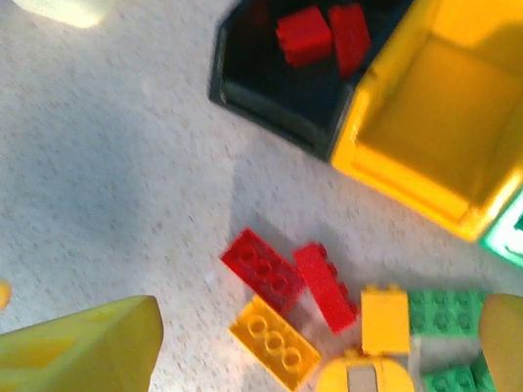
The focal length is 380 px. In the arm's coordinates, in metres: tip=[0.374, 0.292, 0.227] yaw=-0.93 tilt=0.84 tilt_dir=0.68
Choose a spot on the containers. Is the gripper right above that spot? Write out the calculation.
Containers: at (455, 120)
Going straight down, the gripper lands at: (330, 322)
Offset right in the image ≈ 0.112 m
Offset up in the image ≈ 0.164 m
Image right, in the arm's axes = (cos(yaw), sin(yaw)) = (cos(-0.93), sin(-0.93)) = (0.598, -0.802)
Image up, in the arm's axes = (-sin(yaw), cos(yaw)) = (0.802, 0.598)
Move = offset right × image right + offset up × image up = 0.112 × (0.598, -0.802) + 0.164 × (0.802, 0.598) = (0.199, 0.008) m
New position = tip + move = (0.374, 0.292) + (0.199, 0.008) = (0.573, 0.300) m
Length of the move = √(0.199² + 0.008²) = 0.199 m
Lined up (within 0.02 m)? 0.199 ≥ 0.02, so no
